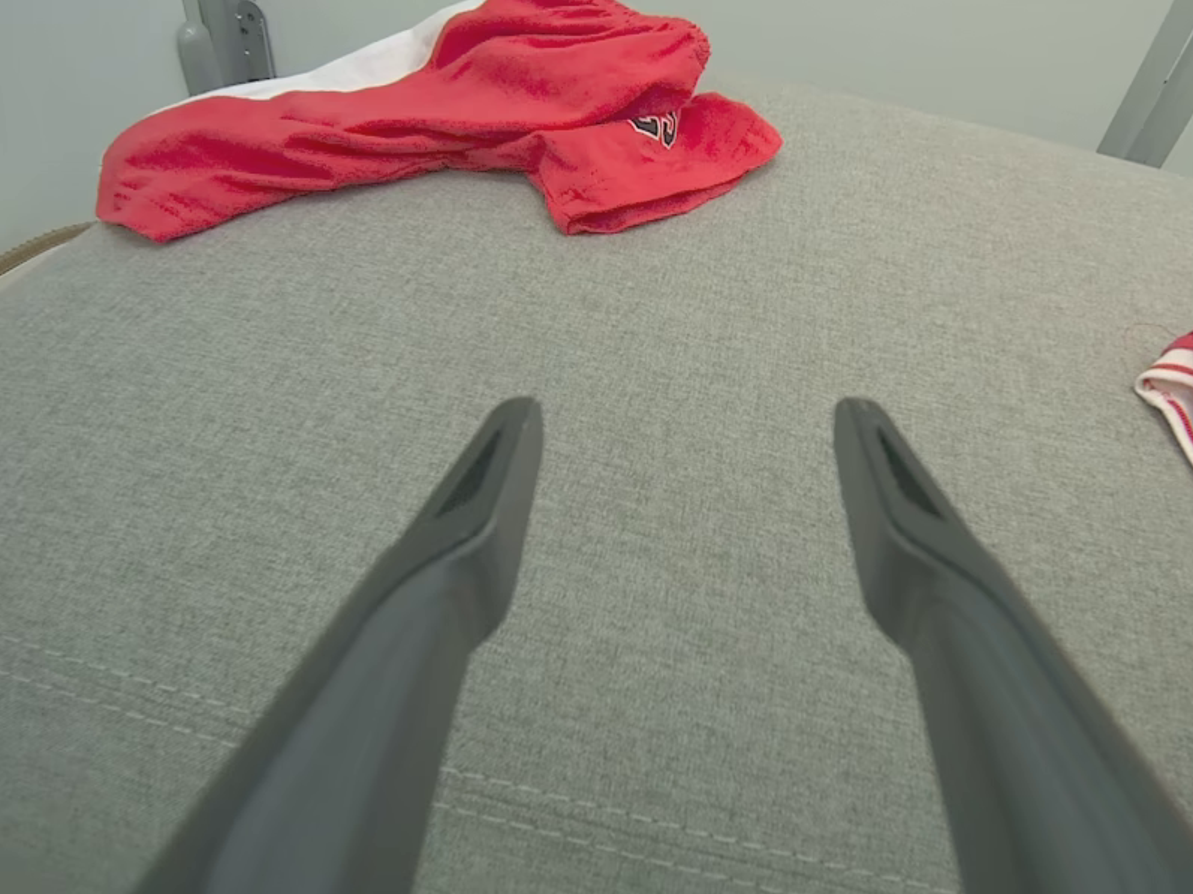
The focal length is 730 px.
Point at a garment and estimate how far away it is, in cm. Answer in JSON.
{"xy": [535, 84], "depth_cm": 33.3}
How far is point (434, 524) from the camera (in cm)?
8.1
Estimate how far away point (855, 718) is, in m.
0.182
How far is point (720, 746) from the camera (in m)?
0.178
